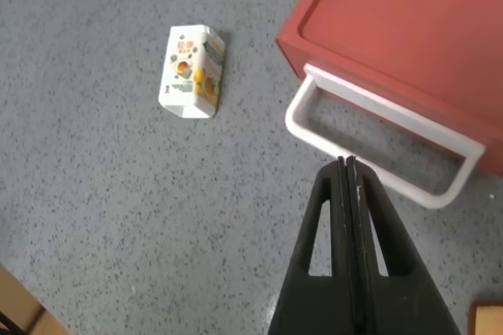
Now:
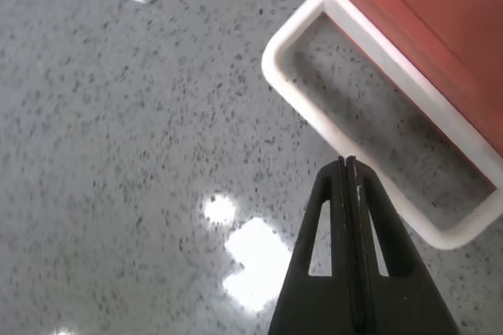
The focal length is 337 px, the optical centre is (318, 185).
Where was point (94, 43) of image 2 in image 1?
[182, 150]
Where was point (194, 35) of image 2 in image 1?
[242, 127]
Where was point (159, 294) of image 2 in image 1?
[246, 316]
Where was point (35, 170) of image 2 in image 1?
[151, 243]
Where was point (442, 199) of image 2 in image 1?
[439, 184]
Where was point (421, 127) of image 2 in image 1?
[406, 139]
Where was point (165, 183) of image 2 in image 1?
[238, 229]
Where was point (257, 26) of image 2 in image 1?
[280, 110]
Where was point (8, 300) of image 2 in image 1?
out of view
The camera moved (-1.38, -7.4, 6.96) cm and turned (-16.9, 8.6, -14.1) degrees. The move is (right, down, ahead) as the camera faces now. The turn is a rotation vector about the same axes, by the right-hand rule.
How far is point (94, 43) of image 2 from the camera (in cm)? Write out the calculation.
Match in image 1: (182, 150)
Lens distortion: small
Corrected for the turn = (182, 150) rotated by (16.9, -8.6, 14.1) degrees = (131, -10)
Parallax in y = -10 − 43 = -53 px
Pixels from centre = -10 − 185 = -195 px
Depth = (focal length × move down − pixels from centre × move ahead) / parallax = (337 × (-7.4) − (-195) × 6.96) / (-53) = (-2493.8 − (-1357.2)) / (-53) = -1136.6 / (-53) = 21.4 cm
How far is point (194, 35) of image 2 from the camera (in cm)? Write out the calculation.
Match in image 1: (242, 127)
Lens distortion: small
Corrected for the turn = (242, 127) rotated by (16.9, -8.6, 14.1) degrees = (208, -16)
Parallax in y = -16 − 35 = -51 px
Pixels from centre = -16 − 185 = -201 px
Depth = (focal length × move down − pixels from centre × move ahead) / parallax = (337 × (-7.4) − (-201) × 6.96) / (-51) = (-2493.8 − (-1398.96)) / (-51) = -1094.84 / (-51) = 21.5 cm
